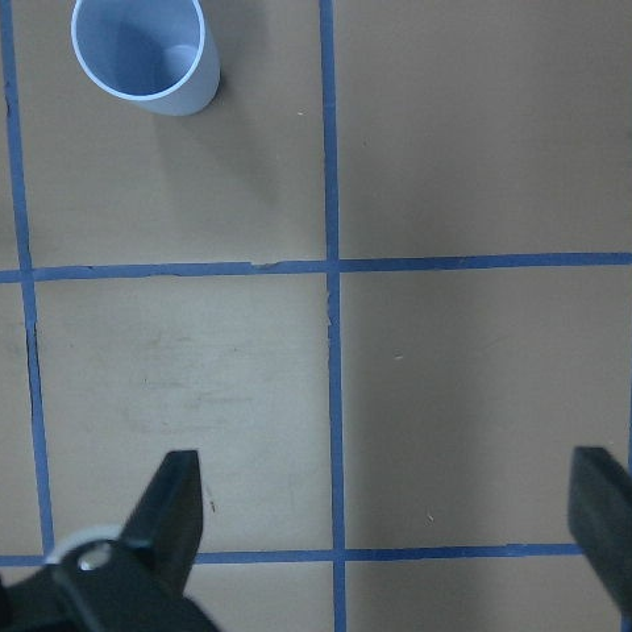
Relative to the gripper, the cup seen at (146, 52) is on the left.
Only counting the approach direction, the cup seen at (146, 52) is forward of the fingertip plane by 323 mm.
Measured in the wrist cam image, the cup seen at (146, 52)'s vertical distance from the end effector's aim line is 165 mm up.
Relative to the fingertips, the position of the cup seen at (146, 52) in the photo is higher.
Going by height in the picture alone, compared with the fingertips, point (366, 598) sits lower.
